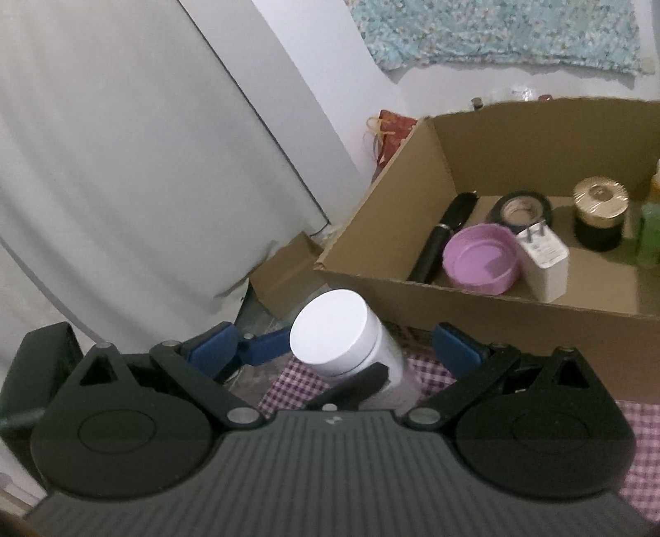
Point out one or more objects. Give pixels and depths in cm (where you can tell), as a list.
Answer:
- cardboard box (413, 231): 31.5 cm
- purple lid (481, 258)
- charger (545, 260): 19.8 cm
- tape roll (522, 209): 28.8 cm

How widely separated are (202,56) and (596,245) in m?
1.30

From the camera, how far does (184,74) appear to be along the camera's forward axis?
872 mm

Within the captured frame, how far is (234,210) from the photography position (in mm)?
1167

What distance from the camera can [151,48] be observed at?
746mm

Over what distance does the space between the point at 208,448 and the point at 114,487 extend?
0.069 feet

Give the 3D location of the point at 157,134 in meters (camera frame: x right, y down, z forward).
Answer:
(-0.625, -0.479, 0.876)

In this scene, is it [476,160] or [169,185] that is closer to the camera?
[476,160]

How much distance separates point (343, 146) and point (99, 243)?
38.07 inches

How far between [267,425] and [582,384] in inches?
3.41

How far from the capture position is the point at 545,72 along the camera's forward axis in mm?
819

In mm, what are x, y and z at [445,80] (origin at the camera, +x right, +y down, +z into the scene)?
(457, -783, 1028)

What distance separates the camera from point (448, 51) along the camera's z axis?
0.92m

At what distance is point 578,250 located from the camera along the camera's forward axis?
0.24 metres

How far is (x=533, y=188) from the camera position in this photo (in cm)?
30.4

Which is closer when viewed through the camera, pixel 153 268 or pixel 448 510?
pixel 448 510

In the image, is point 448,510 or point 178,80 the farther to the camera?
point 178,80

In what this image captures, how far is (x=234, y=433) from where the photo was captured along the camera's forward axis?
54 mm
